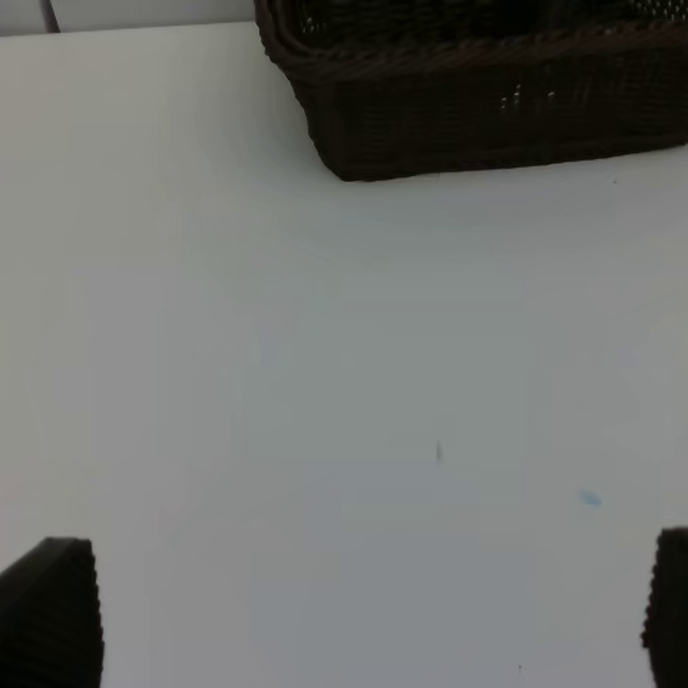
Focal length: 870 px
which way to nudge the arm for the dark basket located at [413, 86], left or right Right
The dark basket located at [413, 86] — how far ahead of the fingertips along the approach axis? 15.1 inches
